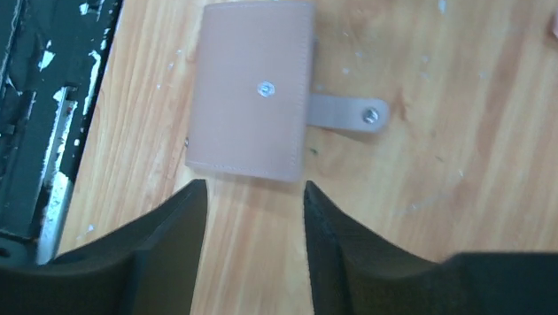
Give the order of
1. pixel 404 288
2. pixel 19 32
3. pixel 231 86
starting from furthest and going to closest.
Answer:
pixel 19 32 → pixel 231 86 → pixel 404 288

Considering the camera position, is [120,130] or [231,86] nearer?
[231,86]

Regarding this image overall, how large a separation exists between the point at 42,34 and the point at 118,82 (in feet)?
0.207

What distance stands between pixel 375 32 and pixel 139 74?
0.165 m

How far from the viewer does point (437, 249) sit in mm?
271

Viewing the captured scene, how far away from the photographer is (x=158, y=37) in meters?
0.256

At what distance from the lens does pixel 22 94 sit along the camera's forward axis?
10.15 inches

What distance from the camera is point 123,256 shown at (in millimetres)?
76

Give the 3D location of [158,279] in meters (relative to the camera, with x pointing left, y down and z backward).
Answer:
(0.028, 0.028, -0.089)

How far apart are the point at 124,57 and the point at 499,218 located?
283mm

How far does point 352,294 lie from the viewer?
64mm

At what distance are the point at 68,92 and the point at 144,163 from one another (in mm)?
73

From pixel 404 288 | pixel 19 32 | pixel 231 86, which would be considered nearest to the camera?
pixel 404 288

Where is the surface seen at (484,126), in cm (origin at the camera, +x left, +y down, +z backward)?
(-14.1, -2.1, -26.5)

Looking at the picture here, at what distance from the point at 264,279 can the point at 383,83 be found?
0.159m

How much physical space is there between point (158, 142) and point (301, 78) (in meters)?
0.113

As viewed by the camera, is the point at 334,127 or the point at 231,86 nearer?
the point at 231,86

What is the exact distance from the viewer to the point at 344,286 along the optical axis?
0.231 feet

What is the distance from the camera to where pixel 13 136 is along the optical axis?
0.260 metres

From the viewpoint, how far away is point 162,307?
93 mm

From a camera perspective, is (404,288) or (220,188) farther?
(220,188)

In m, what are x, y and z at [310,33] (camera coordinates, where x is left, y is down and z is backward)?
(-0.018, -0.072, -0.218)

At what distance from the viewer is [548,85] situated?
0.863 ft
